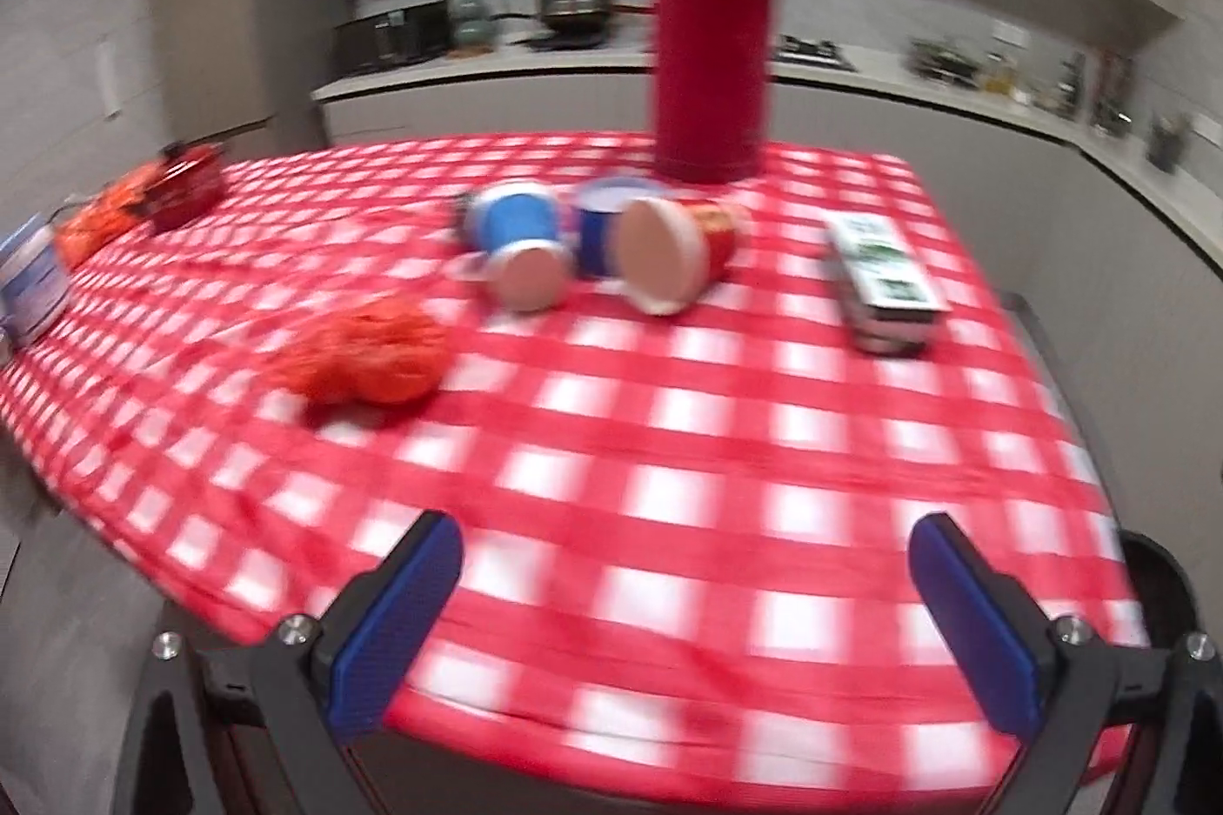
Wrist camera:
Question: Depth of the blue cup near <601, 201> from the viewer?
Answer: 14.4 inches

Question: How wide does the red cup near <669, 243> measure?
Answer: 3.3 inches

